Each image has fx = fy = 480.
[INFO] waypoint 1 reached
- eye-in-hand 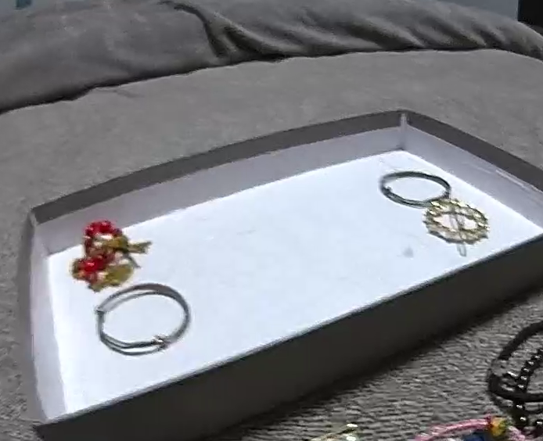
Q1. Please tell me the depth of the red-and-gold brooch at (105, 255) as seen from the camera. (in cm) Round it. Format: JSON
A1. {"answer_cm": 27}

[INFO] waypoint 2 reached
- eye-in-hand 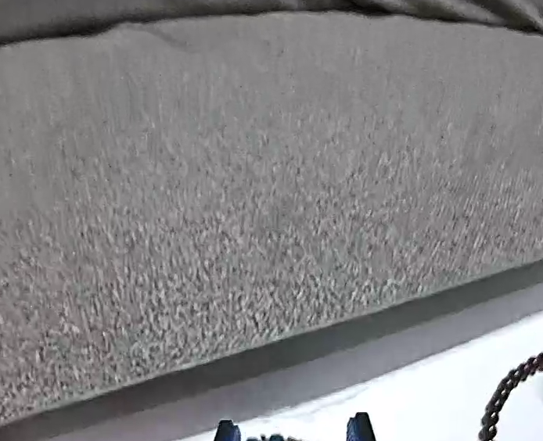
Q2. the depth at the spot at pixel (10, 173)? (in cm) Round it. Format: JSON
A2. {"answer_cm": 27}

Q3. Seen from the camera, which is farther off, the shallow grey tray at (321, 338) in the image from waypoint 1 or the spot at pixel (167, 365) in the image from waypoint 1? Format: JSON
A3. {"answer": "spot at pixel (167, 365) in the image from waypoint 1"}

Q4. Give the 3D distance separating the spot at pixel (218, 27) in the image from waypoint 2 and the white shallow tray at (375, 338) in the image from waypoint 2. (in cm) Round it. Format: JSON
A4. {"answer_cm": 41}

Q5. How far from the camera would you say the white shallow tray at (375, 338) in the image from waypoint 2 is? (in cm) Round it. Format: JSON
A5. {"answer_cm": 15}

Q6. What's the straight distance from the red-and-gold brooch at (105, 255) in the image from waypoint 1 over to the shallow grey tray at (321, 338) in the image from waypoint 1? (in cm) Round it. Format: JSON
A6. {"answer_cm": 16}

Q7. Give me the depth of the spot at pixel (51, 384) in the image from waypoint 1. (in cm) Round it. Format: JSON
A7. {"answer_cm": 18}

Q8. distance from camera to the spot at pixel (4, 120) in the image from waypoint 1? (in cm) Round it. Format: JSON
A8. {"answer_cm": 62}

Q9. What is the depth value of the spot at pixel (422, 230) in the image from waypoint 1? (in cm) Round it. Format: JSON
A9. {"answer_cm": 28}

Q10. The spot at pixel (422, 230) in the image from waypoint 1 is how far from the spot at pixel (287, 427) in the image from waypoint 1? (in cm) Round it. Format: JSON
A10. {"answer_cm": 16}

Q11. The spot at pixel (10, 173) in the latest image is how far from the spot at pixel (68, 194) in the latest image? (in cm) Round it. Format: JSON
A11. {"answer_cm": 6}

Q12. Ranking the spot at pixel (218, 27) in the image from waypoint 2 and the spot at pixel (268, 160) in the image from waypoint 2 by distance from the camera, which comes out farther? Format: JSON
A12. {"answer": "spot at pixel (218, 27) in the image from waypoint 2"}

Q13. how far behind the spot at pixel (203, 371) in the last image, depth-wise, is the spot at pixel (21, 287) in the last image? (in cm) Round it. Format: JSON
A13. {"answer_cm": 7}

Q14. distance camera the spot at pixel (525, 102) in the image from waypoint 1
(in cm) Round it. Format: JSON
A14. {"answer_cm": 54}

